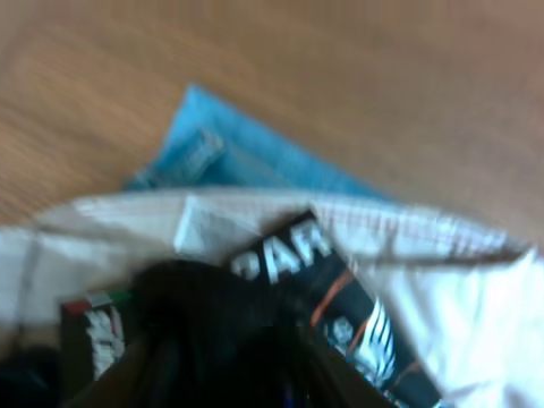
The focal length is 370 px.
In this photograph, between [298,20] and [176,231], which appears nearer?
[176,231]

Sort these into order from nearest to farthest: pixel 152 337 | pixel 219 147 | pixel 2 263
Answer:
pixel 152 337, pixel 2 263, pixel 219 147

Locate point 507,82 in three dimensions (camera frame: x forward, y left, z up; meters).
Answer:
(0.258, -0.155, 0.081)

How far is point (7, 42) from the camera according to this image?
0.865 feet

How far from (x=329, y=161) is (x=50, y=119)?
198mm

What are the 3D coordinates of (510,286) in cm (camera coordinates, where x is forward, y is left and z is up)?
(16.4, -10.0, -3.5)

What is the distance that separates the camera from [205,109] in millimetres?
226

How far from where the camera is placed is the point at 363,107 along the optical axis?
25.3 centimetres

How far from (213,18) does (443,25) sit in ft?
0.535

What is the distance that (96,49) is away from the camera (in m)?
0.263

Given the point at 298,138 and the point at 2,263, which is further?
the point at 298,138

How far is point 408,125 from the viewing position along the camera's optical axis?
0.251m

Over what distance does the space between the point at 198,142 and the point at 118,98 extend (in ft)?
0.338

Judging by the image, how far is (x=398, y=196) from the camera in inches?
9.47

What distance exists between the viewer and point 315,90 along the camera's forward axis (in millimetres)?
256

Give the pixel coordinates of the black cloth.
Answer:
(329, 296)

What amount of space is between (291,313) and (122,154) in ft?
0.598

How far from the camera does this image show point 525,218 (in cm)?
23.8
